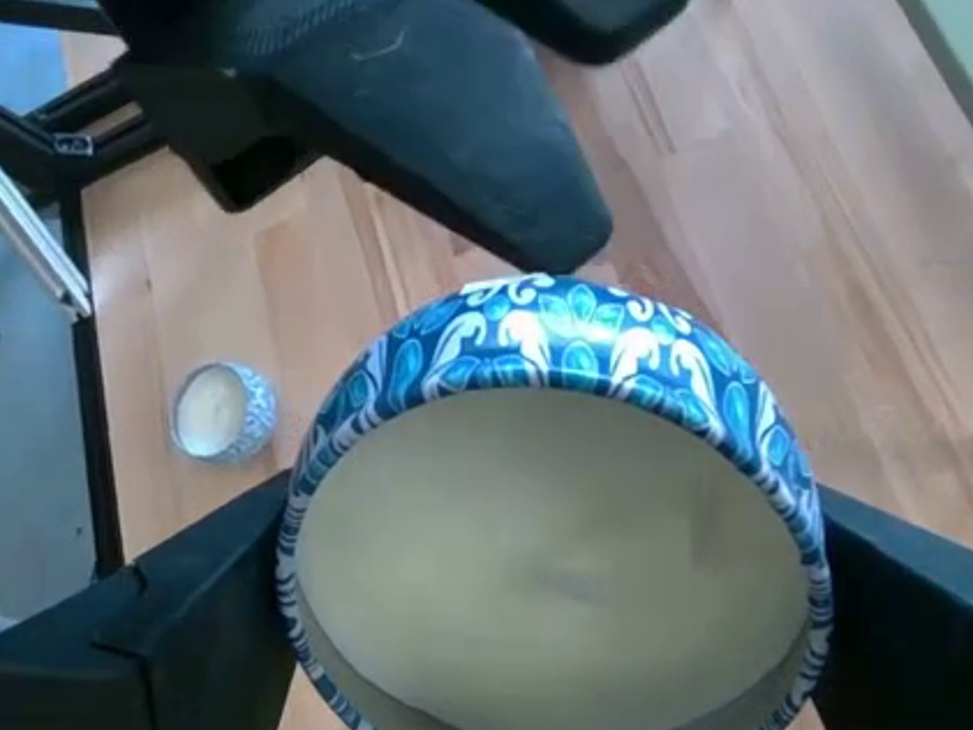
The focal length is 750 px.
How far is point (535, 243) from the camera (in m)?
0.100
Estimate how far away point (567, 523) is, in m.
0.094
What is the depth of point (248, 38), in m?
0.115
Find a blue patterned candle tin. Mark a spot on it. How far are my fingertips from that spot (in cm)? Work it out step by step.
Where the fingertips would meet: at (551, 497), depth ~ 10.9 cm
Blue patterned candle tin: at (560, 527), depth ~ 9.4 cm
Forward = object depth - fingertip depth = 9.4 - 10.9 = -1.5 cm
Right of the fingertips ~ 0.0 cm
Down from the fingertips ~ 0.1 cm
Straight-line distance = sqrt(forward**2 + right**2 + down**2) = sqrt((-1.5)**2 + 0.0**2 + 0.1**2) = 1.5 cm
